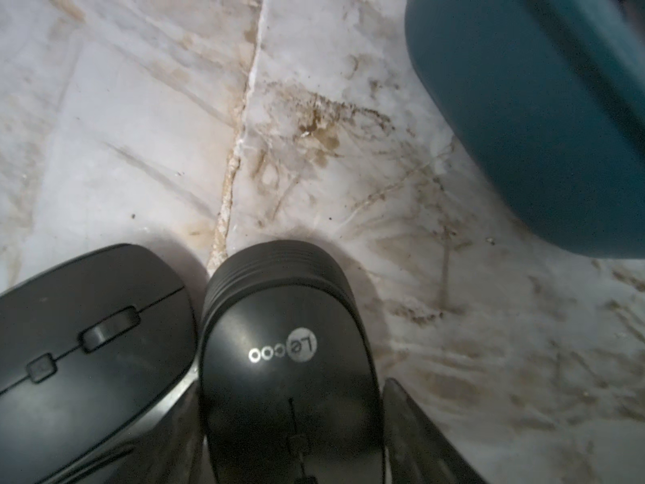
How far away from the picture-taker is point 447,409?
11.5 centimetres

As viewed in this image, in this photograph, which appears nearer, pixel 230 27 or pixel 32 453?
pixel 32 453

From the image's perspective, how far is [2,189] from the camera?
0.102 meters

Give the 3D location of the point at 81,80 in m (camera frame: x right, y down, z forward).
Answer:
(-0.110, -0.069, 0.112)

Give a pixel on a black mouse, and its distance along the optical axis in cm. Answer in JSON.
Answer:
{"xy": [281, 319], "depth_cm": 8.1}

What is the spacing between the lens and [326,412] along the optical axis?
82 mm

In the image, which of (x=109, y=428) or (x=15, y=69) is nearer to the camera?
(x=109, y=428)

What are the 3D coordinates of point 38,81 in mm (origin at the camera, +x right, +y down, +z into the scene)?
(-129, -68, 109)

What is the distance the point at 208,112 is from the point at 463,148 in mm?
117

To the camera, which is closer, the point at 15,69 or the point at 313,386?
the point at 313,386

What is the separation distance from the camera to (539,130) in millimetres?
95

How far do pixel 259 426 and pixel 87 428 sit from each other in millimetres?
54

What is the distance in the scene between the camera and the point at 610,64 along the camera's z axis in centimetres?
7.3

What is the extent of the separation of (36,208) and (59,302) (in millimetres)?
54

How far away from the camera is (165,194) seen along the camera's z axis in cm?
11.1

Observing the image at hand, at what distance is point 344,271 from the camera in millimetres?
116

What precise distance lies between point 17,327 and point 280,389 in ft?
0.274

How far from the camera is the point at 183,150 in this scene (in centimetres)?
11.4
